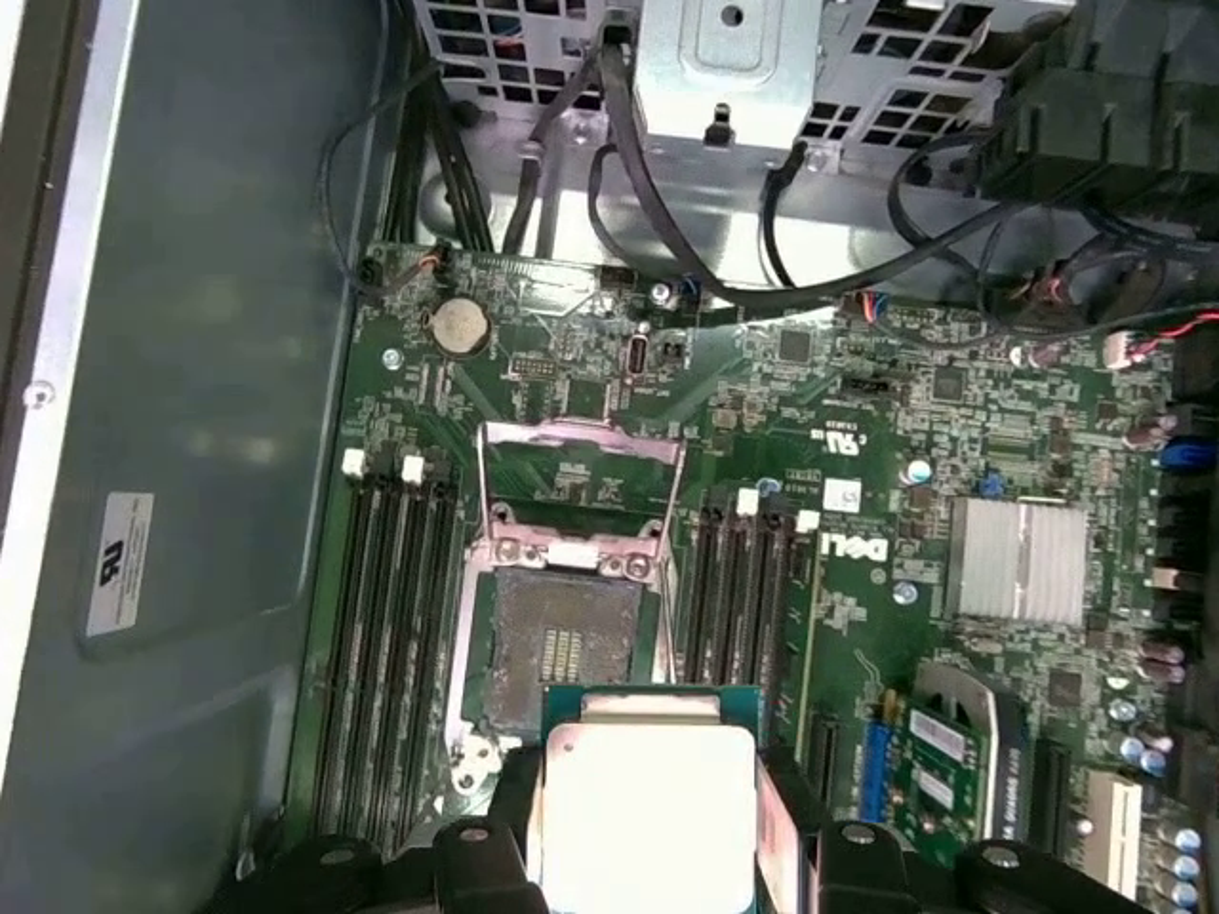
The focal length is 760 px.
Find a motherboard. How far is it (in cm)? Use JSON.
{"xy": [844, 515], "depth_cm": 27.6}
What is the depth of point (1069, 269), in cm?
26.9
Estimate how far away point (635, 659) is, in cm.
26.7
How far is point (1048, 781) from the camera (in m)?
0.26
